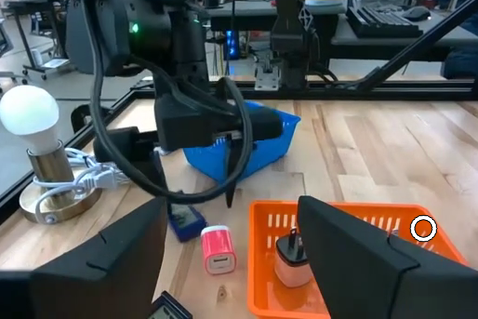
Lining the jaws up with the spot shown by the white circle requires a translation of 168 mm to the right and 85 mm down.
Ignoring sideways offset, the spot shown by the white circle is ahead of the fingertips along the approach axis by 114 mm.
